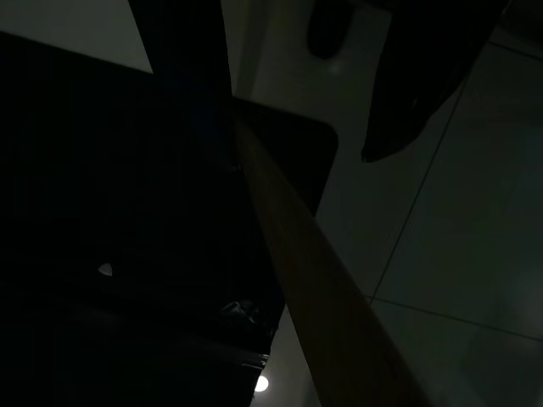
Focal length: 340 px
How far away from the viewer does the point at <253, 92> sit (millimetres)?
Approximately 673 mm
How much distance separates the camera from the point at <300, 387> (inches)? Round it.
Approximately 35 in
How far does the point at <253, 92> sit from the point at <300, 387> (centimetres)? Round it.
Approximately 75 cm
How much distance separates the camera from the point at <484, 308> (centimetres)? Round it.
Approximately 83 cm
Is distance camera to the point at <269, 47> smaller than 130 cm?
Yes
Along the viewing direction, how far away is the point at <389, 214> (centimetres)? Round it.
Approximately 75 cm
